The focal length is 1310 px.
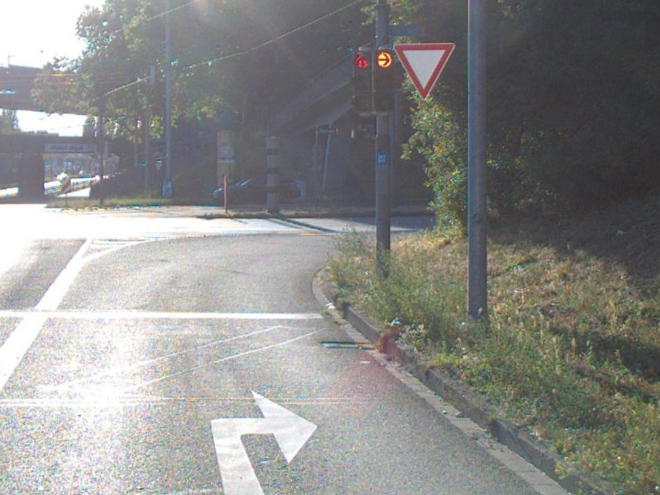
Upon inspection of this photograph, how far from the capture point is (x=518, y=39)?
1857 cm

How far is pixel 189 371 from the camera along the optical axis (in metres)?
10.4

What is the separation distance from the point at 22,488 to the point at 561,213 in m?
13.6

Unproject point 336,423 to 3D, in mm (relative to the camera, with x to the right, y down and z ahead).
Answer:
(36, 1074, 8416)

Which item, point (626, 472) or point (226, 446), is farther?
point (226, 446)

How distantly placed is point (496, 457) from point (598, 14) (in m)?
12.1

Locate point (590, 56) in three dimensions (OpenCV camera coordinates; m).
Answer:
(3.63, -2.54, 18.27)

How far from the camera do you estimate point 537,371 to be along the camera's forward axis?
892 cm

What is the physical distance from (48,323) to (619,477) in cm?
848

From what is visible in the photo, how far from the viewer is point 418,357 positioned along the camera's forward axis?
35.4 ft

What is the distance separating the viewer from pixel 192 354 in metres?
11.5

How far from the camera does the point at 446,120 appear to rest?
21673mm

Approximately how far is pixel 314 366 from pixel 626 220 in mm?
6699

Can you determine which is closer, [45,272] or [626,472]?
[626,472]

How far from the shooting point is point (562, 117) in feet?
62.9

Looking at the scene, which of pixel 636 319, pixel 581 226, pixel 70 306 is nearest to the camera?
pixel 636 319

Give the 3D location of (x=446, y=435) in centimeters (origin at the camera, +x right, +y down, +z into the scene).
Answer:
(70, 108, 796)

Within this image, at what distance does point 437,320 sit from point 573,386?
366cm

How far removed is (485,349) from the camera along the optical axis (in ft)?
32.5

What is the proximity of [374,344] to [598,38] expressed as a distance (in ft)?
25.5

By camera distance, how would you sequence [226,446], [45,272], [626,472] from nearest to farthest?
[626,472], [226,446], [45,272]

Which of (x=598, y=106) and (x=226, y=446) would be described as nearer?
(x=226, y=446)

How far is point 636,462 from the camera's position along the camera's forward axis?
21.8ft
